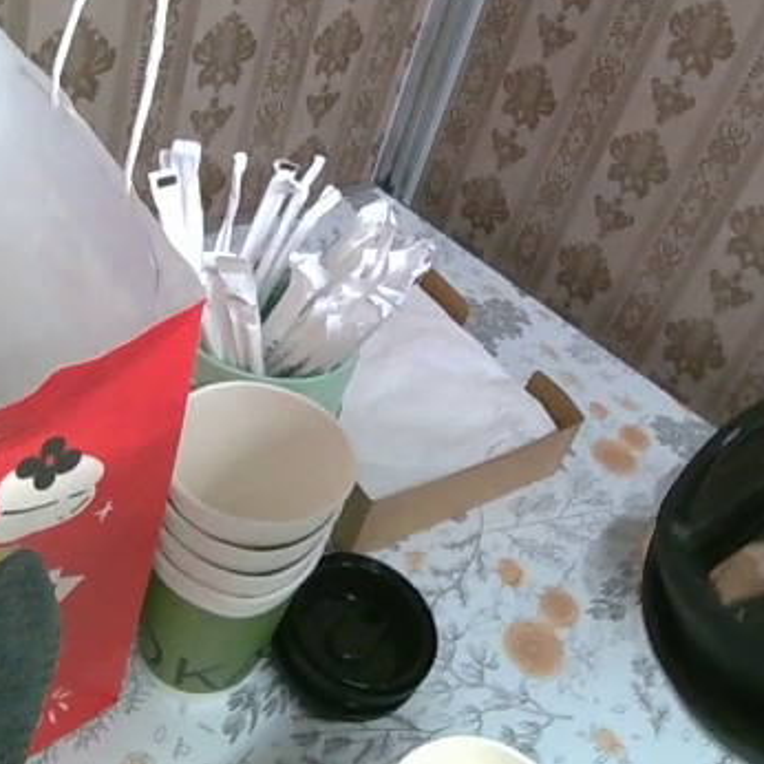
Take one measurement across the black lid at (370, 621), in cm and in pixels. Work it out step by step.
Real size ≈ 9.0 cm
Endpoints: (306, 702), (406, 578)
Size in the image = √((406 − 306)² + (702 − 578)²) = 159 px
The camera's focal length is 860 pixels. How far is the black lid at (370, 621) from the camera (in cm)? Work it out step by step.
Distance = focal length × real size ÷ size in the image = 860 × 9.0 ÷ 159 = 48.7 cm
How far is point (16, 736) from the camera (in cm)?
8.7
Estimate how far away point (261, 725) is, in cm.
44.1
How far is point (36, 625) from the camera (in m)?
0.091
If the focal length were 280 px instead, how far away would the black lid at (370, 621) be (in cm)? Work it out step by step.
Distance = focal length × real size ÷ size in the image = 280 × 9.0 ÷ 159 = 15.8 cm
